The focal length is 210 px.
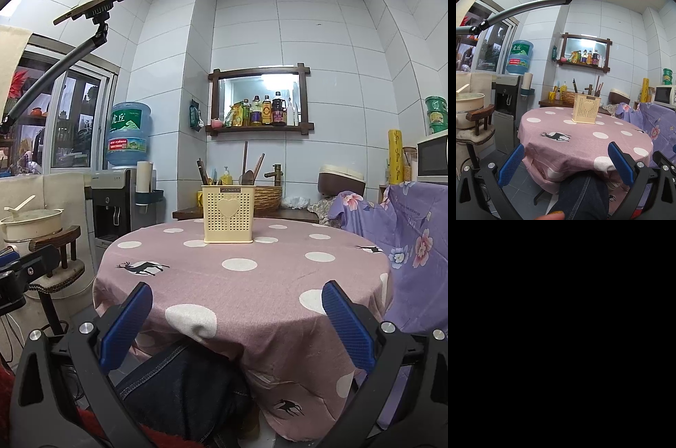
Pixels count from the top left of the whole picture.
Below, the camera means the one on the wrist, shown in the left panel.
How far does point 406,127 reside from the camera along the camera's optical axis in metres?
0.919

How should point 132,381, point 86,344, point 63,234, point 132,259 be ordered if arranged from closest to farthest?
point 86,344
point 132,381
point 132,259
point 63,234

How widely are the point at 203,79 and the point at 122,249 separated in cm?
145.2

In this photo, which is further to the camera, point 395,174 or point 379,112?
point 379,112

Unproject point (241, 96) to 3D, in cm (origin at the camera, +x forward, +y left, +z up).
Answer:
(138.5, -12.3, 95.4)

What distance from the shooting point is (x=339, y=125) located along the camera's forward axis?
120.1 cm

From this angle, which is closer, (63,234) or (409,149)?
(63,234)

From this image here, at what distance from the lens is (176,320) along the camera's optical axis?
0.810 ft

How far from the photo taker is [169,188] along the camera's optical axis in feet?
4.120

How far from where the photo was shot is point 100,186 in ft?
3.522

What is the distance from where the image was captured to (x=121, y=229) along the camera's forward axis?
1091 mm

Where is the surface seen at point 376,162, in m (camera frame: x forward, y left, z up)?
(1.156, -1.057, 0.433)

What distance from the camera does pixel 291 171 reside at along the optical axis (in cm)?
138.4

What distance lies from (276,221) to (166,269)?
617 mm

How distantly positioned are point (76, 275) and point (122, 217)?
508 mm

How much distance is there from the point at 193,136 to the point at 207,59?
29.45 inches

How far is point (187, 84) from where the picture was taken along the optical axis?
1.161 metres
